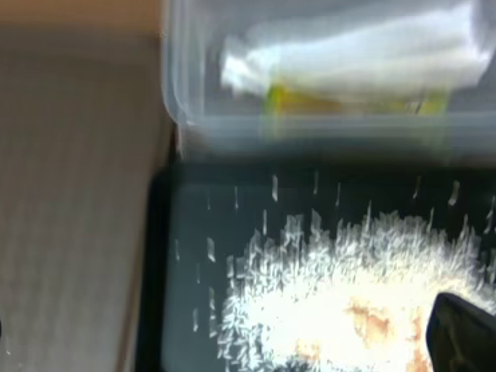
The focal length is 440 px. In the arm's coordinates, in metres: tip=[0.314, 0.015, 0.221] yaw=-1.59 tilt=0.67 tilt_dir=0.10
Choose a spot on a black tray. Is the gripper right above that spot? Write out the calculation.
Black tray: pixel (195, 214)
Spot straight below the gripper: (239, 292)
Gap right in the image: about -0.034 m
Gap up in the image: about 0.058 m
Image right, in the arm's axes = (cos(yaw), sin(yaw)) = (cos(-1.59), sin(-1.59)) = (-0.019, -1.000)
Image up, in the arm's axes = (-sin(yaw), cos(yaw)) = (1.000, -0.019)
Move = gap right * image right + gap up * image up = -0.034 * (-0.019, -1.000) + 0.058 * (1.000, -0.019) = (0.059, 0.033) m
New position = tip + move = (0.314, 0.015) + (0.059, 0.033) = (0.373, 0.048) m
Distance to move = sqrt(0.059^2 + 0.033^2) = 0.068 m
Lined up (within 0.02 m)? 0.068 >= 0.02, so no
